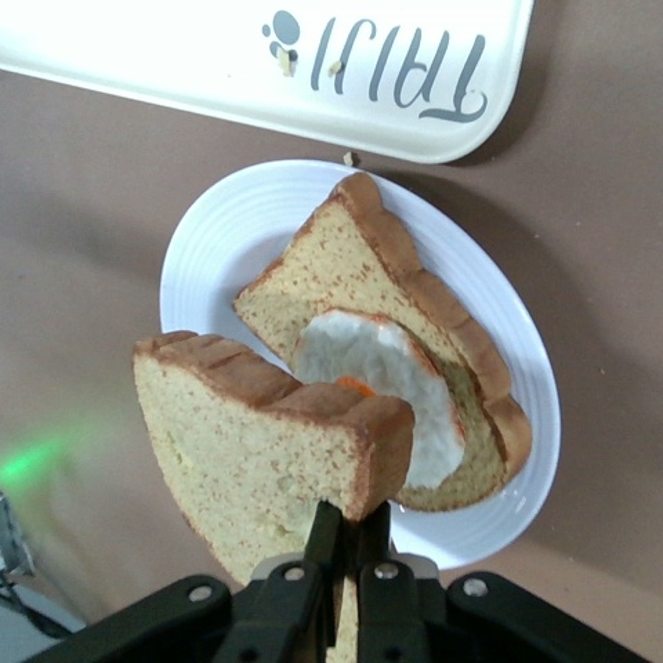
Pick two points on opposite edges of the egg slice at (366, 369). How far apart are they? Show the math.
Real size ≈ 8.6 cm
Opposite edges: (314, 317), (460, 463)
Size in the image = sqrt((460 - 314)^2 + (463 - 317)^2) = 206 px
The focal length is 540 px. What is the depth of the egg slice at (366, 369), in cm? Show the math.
Depth = focal length * real size / size in the image = 540 * 8.6 / 206 = 22.5 cm
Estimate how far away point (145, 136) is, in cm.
29.2
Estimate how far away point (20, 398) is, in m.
0.508
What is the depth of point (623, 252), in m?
0.206
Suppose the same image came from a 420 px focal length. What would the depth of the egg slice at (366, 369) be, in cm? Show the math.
Depth = focal length * real size / size in the image = 420 * 8.6 / 206 = 17.5 cm
